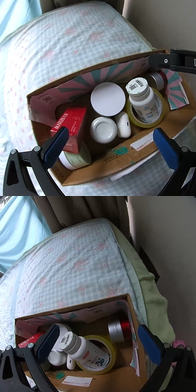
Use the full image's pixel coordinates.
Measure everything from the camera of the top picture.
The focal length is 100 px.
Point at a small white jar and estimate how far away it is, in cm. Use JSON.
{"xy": [103, 130], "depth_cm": 18.6}
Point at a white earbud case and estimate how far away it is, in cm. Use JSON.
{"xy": [123, 125], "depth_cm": 19.8}
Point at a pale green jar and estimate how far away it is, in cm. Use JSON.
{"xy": [77, 160], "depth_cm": 14.5}
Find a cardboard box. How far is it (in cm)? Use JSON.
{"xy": [145, 156], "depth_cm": 13.2}
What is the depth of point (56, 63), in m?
0.253
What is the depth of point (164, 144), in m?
0.082
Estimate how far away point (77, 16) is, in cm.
31.4
